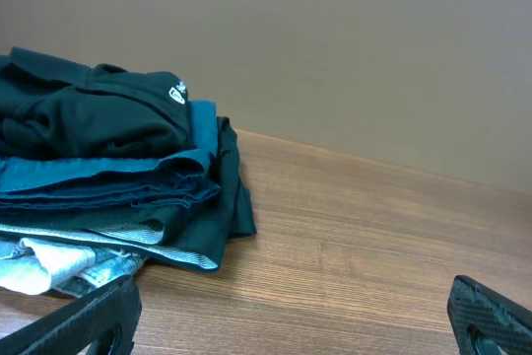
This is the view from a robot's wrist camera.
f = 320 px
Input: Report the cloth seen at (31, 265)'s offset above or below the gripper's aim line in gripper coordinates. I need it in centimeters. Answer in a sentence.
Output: The up/down move of the end effector in its own frame that lines it up with the cloth seen at (31, 265) is 9.1 centimetres down.
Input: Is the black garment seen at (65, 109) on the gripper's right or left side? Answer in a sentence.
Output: To grasp the black garment seen at (65, 109), the jaws have to slide left.
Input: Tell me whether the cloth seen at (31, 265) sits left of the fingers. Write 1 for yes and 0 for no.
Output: 1
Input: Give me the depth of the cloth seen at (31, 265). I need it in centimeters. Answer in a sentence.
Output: The image puts the cloth seen at (31, 265) at a depth of 23.7 centimetres.
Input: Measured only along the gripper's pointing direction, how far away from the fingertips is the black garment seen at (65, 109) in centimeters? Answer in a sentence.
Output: The gripper's remaining advance to be level with the black garment seen at (65, 109) is 19.3 centimetres.
